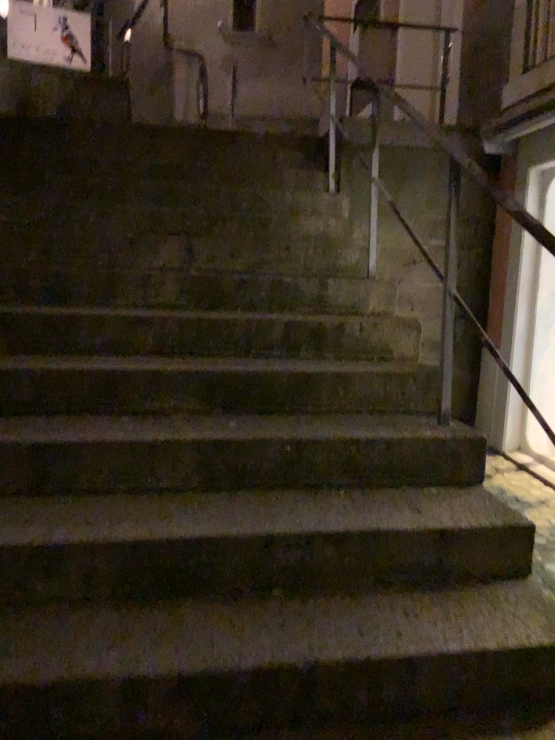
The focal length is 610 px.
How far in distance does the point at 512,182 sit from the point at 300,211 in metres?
1.36

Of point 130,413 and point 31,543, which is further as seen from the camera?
point 130,413

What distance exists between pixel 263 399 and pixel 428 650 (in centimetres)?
107

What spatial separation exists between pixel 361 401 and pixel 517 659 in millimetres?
1079

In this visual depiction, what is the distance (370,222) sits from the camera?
9.89 ft

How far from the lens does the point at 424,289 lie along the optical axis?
416 centimetres

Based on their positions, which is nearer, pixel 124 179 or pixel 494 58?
pixel 124 179

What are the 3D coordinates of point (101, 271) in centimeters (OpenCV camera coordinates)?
(-82, -42, 286)

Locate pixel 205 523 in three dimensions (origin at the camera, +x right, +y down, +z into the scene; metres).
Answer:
(-0.20, 0.45, 1.71)

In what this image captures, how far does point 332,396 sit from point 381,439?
0.38 metres

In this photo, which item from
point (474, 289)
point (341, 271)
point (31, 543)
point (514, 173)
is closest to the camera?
point (31, 543)

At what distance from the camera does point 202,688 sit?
52.0 inches

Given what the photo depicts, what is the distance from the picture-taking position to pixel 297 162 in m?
4.41

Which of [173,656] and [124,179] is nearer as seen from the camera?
[173,656]

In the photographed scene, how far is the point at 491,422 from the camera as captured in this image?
396cm

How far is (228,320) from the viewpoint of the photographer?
8.66 feet

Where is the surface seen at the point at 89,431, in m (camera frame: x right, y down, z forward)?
(-0.61, 0.22, 2.00)

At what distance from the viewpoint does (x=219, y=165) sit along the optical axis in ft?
13.9

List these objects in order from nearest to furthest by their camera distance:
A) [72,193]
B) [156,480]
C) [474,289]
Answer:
[156,480]
[72,193]
[474,289]

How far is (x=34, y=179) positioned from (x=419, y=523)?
3.11m

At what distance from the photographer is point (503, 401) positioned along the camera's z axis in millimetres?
3988

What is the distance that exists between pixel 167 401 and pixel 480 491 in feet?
3.63

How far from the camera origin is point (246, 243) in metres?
3.30
